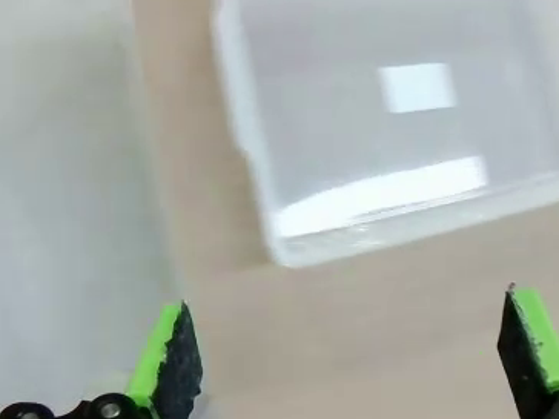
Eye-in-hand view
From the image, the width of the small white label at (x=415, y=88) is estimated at 34 millimeters.
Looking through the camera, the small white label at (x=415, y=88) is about 409 millimeters away.
